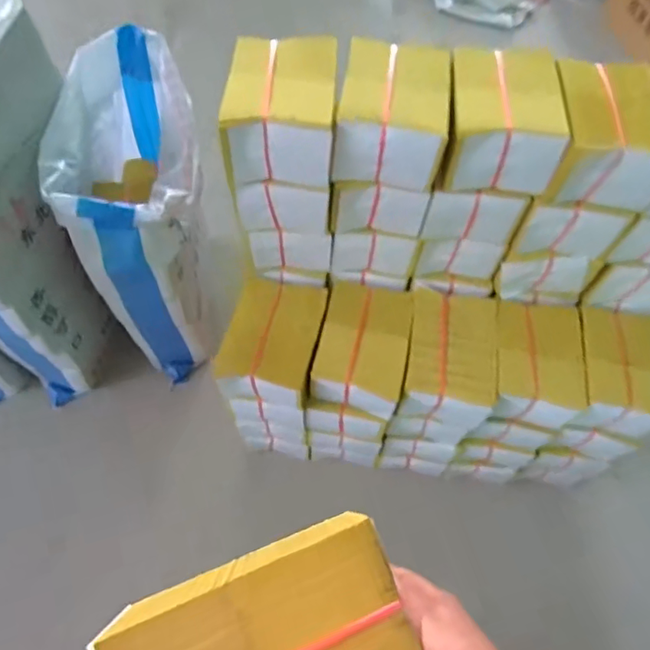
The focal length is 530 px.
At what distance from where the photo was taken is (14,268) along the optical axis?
0.95 m

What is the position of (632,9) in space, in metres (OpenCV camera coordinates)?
(1.133, -1.161, 1.939)

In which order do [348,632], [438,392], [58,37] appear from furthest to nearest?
[58,37] > [438,392] > [348,632]

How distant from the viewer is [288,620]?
0.41m

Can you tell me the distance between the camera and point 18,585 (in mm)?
1232

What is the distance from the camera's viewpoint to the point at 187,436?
1303mm

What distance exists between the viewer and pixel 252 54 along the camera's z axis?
2.598 feet

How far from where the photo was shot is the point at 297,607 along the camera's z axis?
41.2 cm

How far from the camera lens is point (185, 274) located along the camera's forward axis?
1.18 m

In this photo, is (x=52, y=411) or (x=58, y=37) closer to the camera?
(x=52, y=411)

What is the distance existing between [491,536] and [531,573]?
0.519ft

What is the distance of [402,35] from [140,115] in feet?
5.01

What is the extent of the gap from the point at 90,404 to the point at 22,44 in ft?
2.60

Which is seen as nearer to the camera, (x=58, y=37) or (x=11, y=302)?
(x=11, y=302)

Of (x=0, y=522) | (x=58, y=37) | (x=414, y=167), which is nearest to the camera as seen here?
(x=414, y=167)

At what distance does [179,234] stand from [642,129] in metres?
0.80

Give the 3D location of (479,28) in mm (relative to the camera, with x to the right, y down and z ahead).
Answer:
(612, -1174, 2087)

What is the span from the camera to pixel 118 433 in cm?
130.2

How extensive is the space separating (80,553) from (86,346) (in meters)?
0.50

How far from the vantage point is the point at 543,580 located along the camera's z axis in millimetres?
1266

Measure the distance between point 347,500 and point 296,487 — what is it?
0.13 m

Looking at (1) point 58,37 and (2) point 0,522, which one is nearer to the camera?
(2) point 0,522

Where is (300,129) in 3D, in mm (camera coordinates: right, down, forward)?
(-34, -277, 744)
